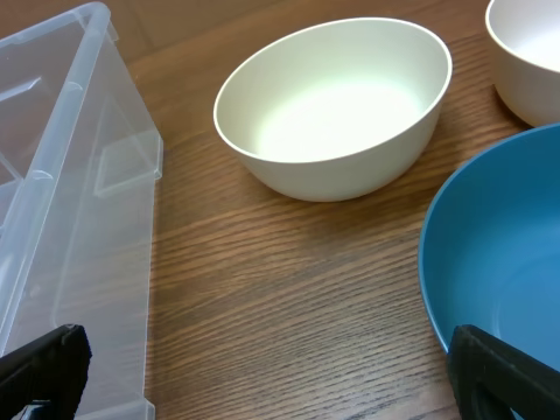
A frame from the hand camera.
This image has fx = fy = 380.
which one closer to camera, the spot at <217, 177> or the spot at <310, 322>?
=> spot at <310, 322>
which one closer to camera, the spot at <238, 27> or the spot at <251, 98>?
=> spot at <251, 98>
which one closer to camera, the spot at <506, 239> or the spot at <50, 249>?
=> spot at <50, 249>
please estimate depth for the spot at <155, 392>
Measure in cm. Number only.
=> 23.0
